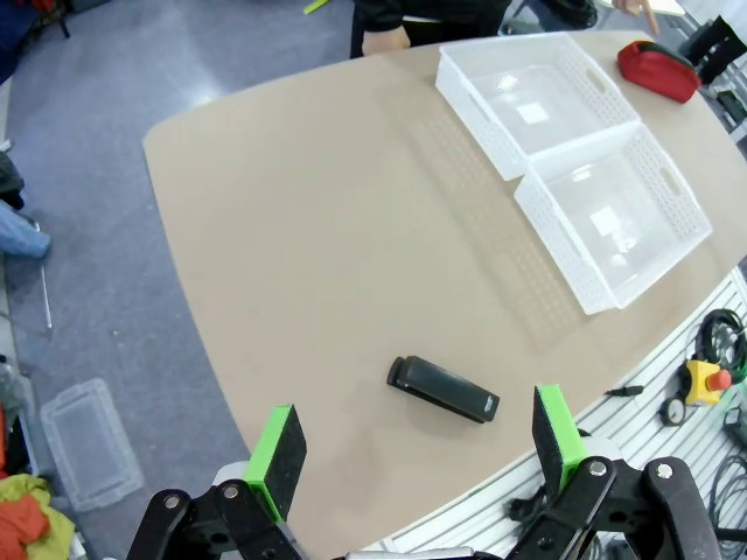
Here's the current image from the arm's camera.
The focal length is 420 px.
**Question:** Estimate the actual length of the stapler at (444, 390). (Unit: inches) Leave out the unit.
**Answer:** 4.8

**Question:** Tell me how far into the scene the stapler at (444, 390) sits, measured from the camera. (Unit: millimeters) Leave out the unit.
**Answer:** 415

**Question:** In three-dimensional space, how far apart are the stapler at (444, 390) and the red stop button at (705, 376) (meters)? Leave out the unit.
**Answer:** 0.580

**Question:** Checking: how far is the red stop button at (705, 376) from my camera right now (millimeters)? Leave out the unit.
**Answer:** 605

